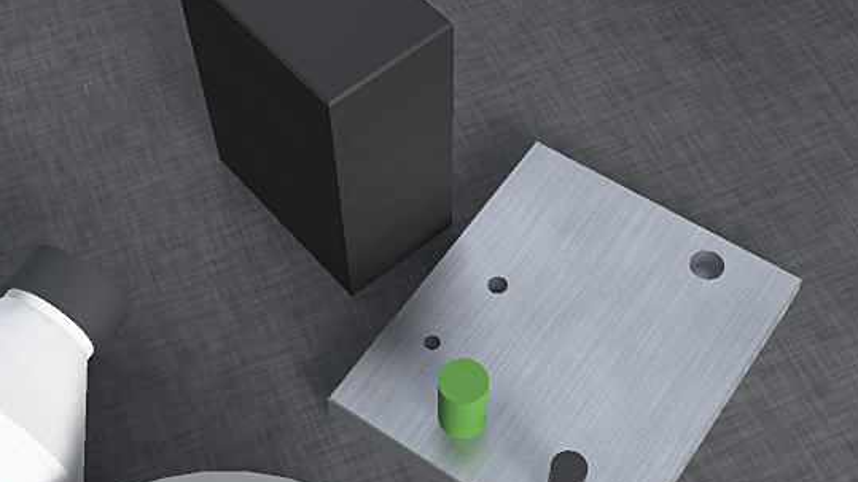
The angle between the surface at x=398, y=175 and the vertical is 0°.
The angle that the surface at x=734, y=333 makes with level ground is 0°.
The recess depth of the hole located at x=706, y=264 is 0.7 centimetres.
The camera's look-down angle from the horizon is 57°.
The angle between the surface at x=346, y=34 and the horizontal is 0°.
